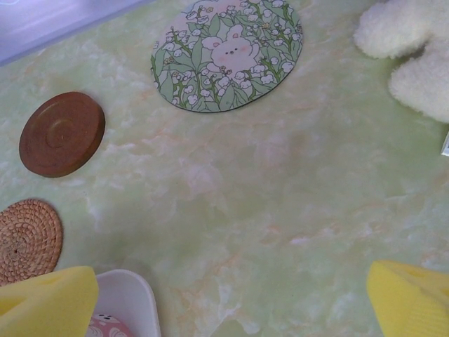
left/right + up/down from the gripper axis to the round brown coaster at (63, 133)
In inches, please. 8 in left / 1 in down
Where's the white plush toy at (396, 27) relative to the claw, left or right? right
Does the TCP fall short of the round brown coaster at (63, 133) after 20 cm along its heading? yes
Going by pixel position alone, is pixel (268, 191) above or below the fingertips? above
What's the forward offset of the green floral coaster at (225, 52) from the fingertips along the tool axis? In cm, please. 27 cm
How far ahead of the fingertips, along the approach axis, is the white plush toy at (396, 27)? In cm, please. 18 cm
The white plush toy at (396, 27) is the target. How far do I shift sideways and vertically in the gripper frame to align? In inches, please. 5 in right / 3 in up
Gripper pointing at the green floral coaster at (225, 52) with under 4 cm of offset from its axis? no
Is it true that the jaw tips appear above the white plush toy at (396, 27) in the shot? no
